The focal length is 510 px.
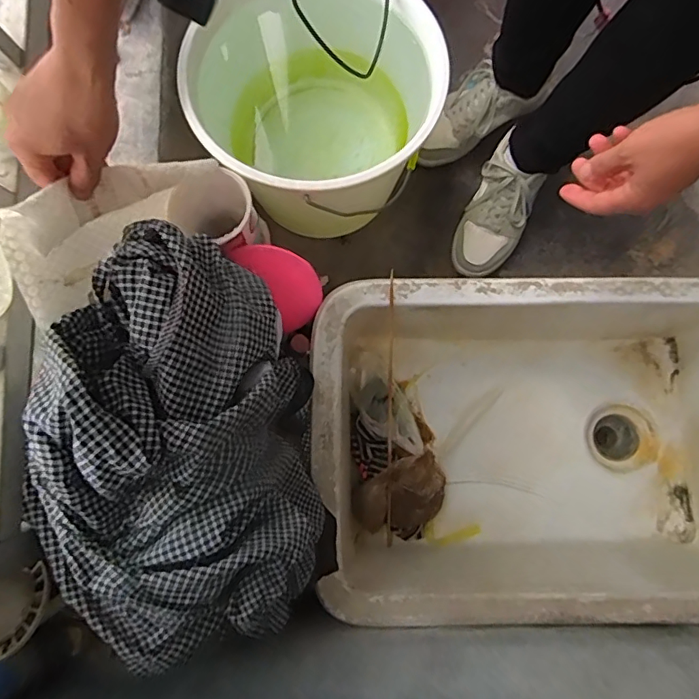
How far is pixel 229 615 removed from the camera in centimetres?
42.8

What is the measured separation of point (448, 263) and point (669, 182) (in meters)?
0.45

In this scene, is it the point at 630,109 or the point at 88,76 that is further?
the point at 630,109

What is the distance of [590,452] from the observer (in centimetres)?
77.4

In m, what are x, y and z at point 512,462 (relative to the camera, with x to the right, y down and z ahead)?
(0.243, 0.169, 0.762)

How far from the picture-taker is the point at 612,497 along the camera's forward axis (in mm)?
771

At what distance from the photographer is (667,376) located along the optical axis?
0.77 metres

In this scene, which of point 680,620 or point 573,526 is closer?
point 680,620

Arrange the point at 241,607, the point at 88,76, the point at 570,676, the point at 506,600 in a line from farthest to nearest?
the point at 506,600, the point at 570,676, the point at 241,607, the point at 88,76

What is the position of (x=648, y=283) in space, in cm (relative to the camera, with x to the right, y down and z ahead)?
(36.9, -8.2, 62.9)

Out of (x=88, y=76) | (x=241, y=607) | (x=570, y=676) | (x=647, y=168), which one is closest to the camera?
(x=88, y=76)

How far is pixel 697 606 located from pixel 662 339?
14.61 inches

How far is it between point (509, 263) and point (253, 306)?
0.54 metres

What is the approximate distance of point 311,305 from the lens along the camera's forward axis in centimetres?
61.9

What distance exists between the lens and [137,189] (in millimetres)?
456

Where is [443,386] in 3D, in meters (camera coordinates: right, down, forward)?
(0.143, 0.057, 0.776)

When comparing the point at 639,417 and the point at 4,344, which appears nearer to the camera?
the point at 4,344

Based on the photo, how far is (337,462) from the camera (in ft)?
1.95

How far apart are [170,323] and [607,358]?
2.207 feet

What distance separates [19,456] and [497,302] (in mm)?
520

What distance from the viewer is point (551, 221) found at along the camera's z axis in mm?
842

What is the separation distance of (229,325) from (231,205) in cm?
27.0

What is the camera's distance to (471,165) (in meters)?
0.84
